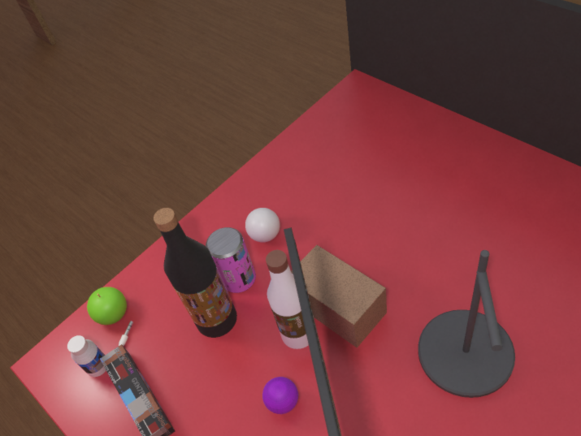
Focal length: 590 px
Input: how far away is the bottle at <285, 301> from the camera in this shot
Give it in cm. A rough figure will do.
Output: Depth: 88 cm.
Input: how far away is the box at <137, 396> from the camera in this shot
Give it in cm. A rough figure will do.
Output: Depth: 95 cm.
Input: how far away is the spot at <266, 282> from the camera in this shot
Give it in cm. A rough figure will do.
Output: Depth: 109 cm.
